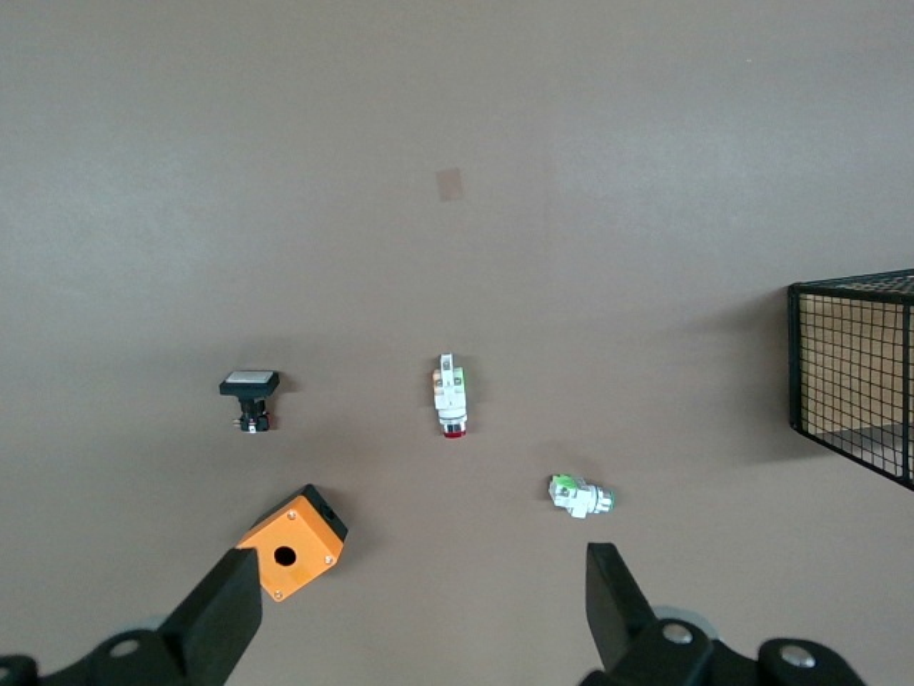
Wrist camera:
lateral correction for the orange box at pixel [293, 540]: Left
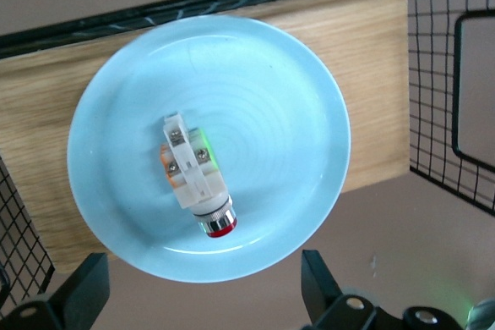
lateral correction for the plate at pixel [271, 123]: Right
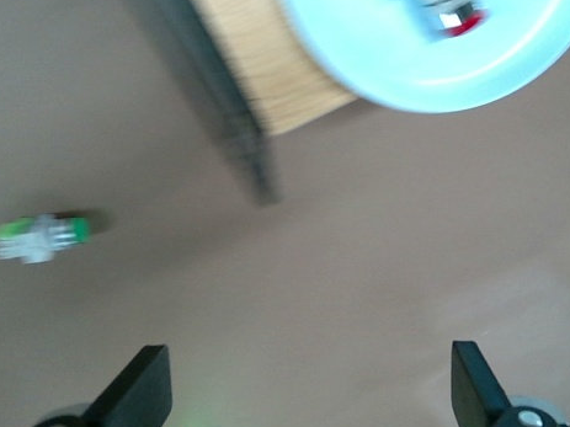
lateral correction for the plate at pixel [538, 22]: Right
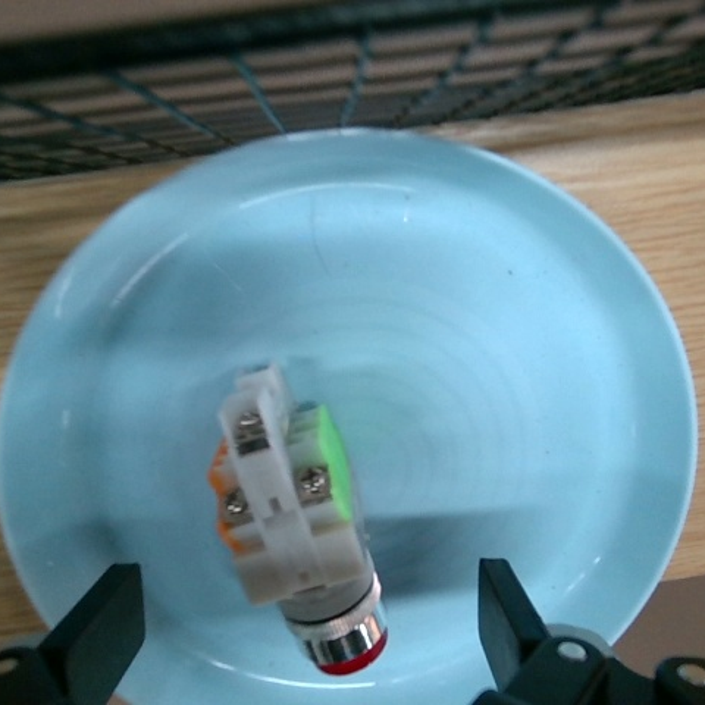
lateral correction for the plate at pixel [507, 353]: Right
